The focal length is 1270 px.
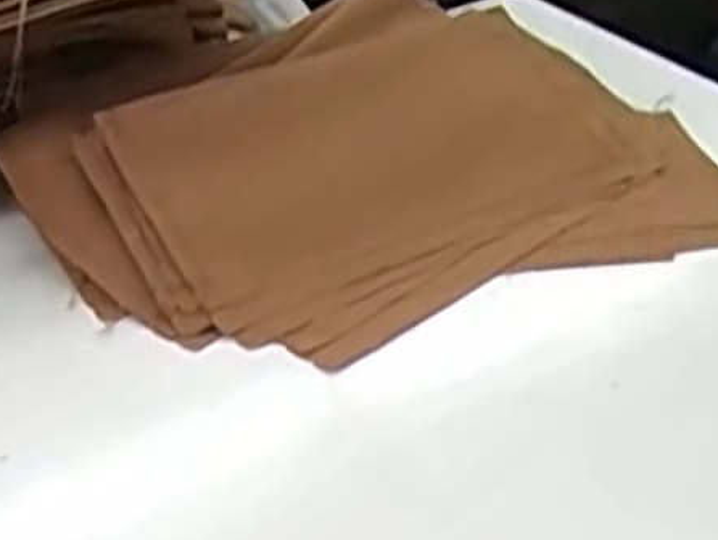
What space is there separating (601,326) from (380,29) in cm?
18.2

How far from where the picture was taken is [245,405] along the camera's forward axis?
48.1cm

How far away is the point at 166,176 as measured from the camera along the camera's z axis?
0.52 meters

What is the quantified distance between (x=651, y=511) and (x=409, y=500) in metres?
0.09

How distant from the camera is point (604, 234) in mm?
539

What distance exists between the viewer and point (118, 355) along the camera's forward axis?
1.566 ft

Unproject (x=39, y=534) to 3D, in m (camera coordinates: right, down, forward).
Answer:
(-0.121, 0.100, 0.477)

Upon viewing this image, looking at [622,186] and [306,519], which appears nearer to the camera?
[306,519]

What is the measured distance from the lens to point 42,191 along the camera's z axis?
1.716 feet

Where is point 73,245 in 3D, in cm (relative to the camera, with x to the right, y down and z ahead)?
(-11.7, -1.0, 51.4)

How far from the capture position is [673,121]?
2.003ft

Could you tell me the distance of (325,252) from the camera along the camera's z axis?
509 mm

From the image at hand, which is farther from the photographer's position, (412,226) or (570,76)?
(570,76)

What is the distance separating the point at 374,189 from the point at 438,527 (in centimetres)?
14.0

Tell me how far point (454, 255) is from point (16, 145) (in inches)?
7.50

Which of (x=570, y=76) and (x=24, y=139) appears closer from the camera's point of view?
(x=24, y=139)

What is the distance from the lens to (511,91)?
22.91 inches

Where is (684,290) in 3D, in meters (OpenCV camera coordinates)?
(0.131, 0.008, 0.523)

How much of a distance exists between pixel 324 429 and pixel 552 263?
0.386ft

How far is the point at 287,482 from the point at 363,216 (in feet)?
0.37

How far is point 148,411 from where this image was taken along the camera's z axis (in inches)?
18.76
